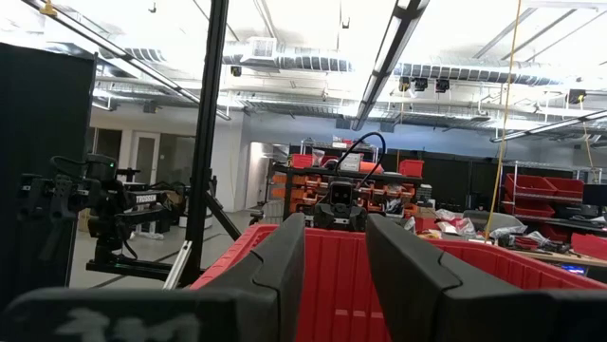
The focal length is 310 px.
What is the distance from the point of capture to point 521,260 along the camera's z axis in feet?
1.498

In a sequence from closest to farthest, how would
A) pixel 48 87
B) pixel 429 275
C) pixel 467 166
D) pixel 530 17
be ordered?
pixel 429 275 < pixel 48 87 < pixel 530 17 < pixel 467 166

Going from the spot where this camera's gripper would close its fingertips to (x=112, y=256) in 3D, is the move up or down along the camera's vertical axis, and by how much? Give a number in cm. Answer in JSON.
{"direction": "down", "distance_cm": 19.9}

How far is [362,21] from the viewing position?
125.60 inches

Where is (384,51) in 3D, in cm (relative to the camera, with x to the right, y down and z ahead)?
(64.1, -97.6, 247.3)

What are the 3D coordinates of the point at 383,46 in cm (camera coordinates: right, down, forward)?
(61.6, -99.5, 240.6)

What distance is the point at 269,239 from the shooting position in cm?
8.2

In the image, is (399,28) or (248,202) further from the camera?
(248,202)

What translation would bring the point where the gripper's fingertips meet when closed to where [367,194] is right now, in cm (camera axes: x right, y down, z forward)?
(44.6, 14.1, 214.9)

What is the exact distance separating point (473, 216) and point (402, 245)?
3.169m

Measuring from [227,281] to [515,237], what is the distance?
273.9cm

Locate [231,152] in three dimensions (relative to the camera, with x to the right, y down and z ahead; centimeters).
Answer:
(-129.4, -35.3, 539.9)

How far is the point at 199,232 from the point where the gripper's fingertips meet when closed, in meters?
0.724

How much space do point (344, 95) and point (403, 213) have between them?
2.835 m

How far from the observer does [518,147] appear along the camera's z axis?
4.859 metres

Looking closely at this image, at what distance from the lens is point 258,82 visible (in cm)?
470.1

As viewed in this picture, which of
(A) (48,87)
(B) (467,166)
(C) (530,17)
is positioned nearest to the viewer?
(A) (48,87)

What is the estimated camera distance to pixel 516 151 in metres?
4.851

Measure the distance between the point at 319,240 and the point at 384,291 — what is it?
0.419 m

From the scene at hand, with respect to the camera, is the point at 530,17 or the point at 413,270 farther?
the point at 530,17

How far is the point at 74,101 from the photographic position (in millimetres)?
1658

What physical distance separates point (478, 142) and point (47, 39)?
6085mm

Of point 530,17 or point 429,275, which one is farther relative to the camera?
point 530,17

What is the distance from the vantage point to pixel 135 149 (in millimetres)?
5150

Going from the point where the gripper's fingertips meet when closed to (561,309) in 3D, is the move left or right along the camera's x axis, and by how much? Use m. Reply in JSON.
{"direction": "right", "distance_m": 0.018}

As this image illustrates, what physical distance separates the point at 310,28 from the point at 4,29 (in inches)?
143.71

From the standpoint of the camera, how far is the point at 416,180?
2180 millimetres
